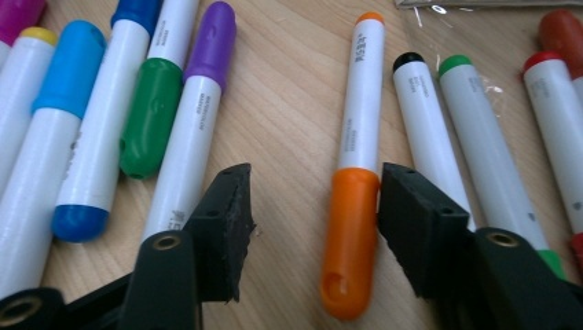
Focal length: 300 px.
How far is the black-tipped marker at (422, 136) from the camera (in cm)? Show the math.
Actual size ~ 1.5 cm
Edges: (408, 141), (446, 129)
Apparent size = sqrt((446 - 408)**2 + (141 - 129)**2) = 40 px
Depth = focal length * actual size / apparent size = 300 * 1.5 / 40 = 11.2 cm
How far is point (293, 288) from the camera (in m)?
0.100
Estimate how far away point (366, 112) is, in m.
0.119
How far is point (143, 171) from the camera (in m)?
0.103
